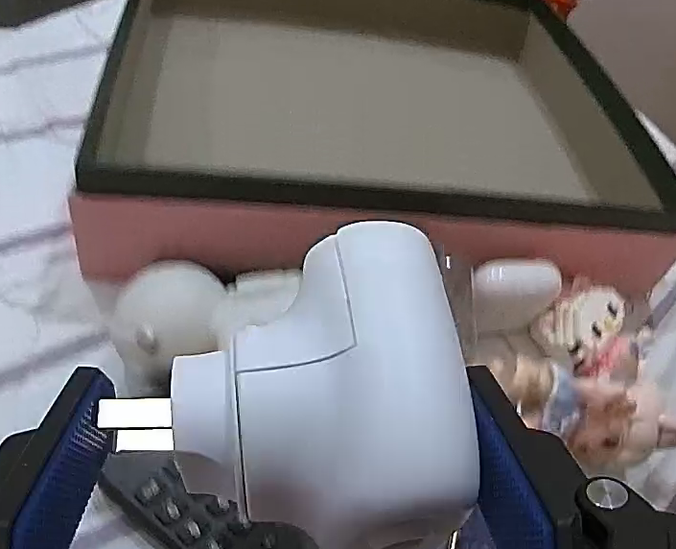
**The surface at (455, 192) or the white plug adapter at (349, 407), which one's closer?**
It's the white plug adapter at (349, 407).

**Depth of the surface at (661, 495) from the viewer?**
Somewhere near 0.212 m.

**Could you work out the distance between the surface at (497, 282) and the white plug adapter at (349, 407)?**
Straight line: 0.146 m.

**Say which is more distant from the camera: the surface at (204, 90) or the surface at (497, 282).**
That's the surface at (204, 90).

**Range to the surface at (632, 60)?**
About 1.419 m.

**What's the z-distance of the surface at (271, 222) from the camera?**
I'd say 0.208 m.

**Distance from camera to the surface at (368, 414): does it exceed 0.2 m? (yes/no)**
No

**Distance from the surface at (661, 495) to the surface at (455, 192)?**
~0.157 m

